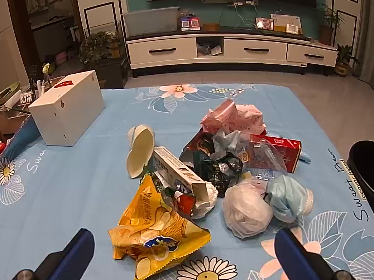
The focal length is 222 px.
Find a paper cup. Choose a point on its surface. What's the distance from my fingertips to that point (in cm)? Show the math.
Where the fingertips would meet: at (183, 226), depth ≈ 13.1 cm
Paper cup: at (141, 150), depth ≈ 34.7 cm
Forward = object depth - fingertip depth = 34.7 - 13.1 = 21.6 cm
Right of the fingertips ≈ -6.8 cm
Down from the fingertips ≈ -6.5 cm
Total distance = sqrt(forward^2 + right^2 + down^2) = sqrt(21.6^2 + (-6.8)^2 + (-6.5)^2) = 23.6 cm
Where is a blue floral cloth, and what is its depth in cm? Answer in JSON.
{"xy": [49, 196], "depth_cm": 35.5}
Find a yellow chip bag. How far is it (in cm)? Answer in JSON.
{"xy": [153, 236], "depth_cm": 23.0}
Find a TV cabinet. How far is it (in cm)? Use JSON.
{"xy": [228, 50], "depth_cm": 169.0}
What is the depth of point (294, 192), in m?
0.247
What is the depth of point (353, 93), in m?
1.539
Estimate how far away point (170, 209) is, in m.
0.232
